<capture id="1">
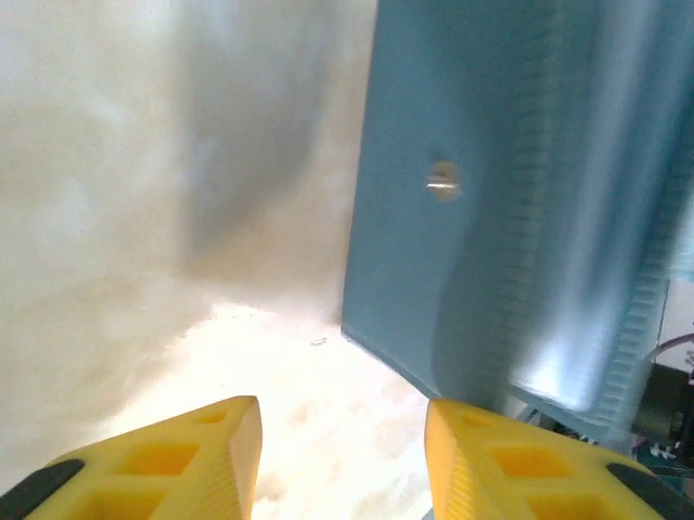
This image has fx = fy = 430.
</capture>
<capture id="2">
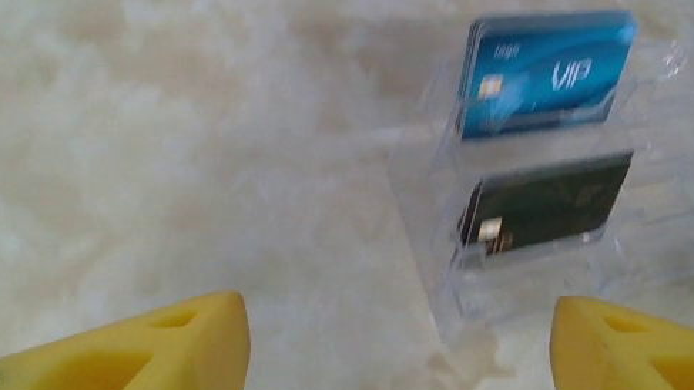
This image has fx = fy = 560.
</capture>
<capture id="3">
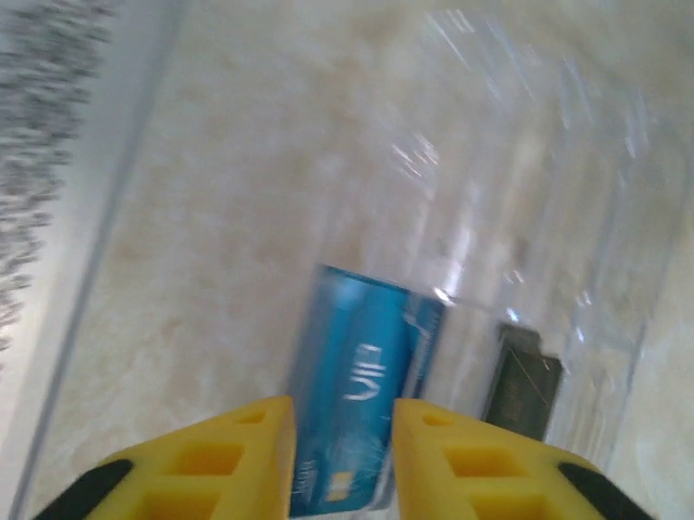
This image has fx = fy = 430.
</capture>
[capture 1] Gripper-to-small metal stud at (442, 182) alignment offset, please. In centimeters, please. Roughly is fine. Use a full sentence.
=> The alignment correction needed for the small metal stud at (442, 182) in the gripper frame is 2cm right and 4cm up.
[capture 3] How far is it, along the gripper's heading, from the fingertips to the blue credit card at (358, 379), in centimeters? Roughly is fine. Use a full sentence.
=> The forward distance from the fingertips along the gripper's axis to the blue credit card at (358, 379) is 5cm.
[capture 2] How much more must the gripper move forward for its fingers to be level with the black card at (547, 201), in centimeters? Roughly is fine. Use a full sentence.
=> The approach-axis offset between the TCP and the black card at (547, 201) is 15cm.
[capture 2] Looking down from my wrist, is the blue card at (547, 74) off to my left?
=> no
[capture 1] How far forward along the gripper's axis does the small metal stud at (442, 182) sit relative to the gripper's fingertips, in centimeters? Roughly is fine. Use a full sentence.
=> In the gripper's forward direction, the gap from the tips to the small metal stud at (442, 182) measures 4cm.
